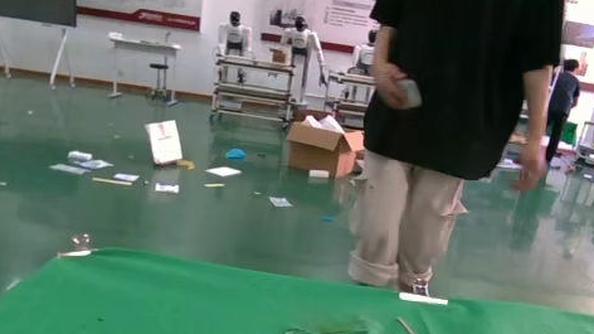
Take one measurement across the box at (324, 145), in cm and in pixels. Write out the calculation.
Physical size ≈ 33.1 cm
Opposite edges: (321, 170), (327, 130)
Apparent size = √((327 - 321)² + (170 - 130)²) = 40 px
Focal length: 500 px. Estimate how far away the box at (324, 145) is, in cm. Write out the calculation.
Distance from the camera = focal length × physical size / apparent size = 500 × 33.1 / 40 = 413.8 cm
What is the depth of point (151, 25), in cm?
537.6
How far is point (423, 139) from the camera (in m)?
1.34
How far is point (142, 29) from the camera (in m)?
5.40
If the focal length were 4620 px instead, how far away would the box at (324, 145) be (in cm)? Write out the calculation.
Distance from the camera = focal length × physical size / apparent size = 4620 × 33.1 / 40 = 3823.1 cm
